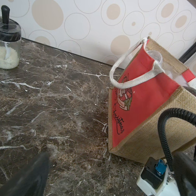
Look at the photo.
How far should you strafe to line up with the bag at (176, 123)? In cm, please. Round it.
14 centimetres right

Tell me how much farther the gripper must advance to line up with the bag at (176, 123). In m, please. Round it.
0.15 metres

